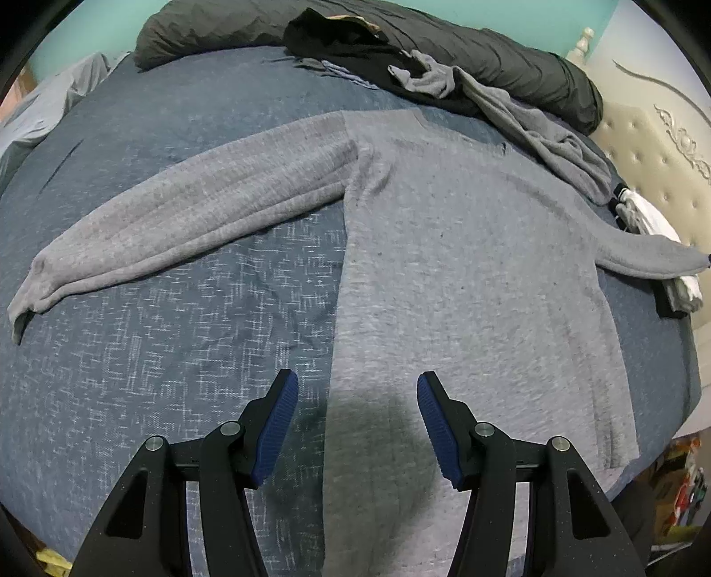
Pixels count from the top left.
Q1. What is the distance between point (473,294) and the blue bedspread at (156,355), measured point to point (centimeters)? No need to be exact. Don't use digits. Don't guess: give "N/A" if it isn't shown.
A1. thirty centimetres

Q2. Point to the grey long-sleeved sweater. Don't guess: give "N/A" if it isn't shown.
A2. (467,266)

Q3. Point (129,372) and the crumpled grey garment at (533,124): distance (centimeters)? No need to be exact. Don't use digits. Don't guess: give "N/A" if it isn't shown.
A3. eighty-two centimetres

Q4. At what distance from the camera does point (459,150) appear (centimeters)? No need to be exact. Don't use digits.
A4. thirty-seven centimetres

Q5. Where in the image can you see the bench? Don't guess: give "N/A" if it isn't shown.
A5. N/A

